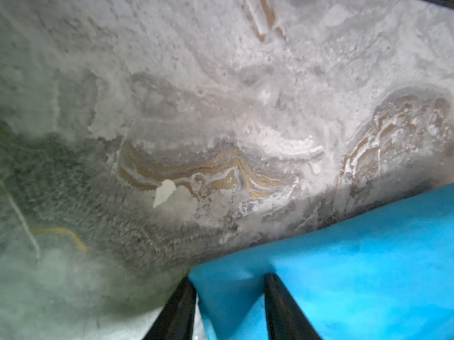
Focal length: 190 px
Q: left or right of the gripper, the blue sheet near (398, 273)?
A: right
Q: What distance separates the blue sheet near (398, 273) from the camera, in inches? Leave out the unit.
A: 4.7
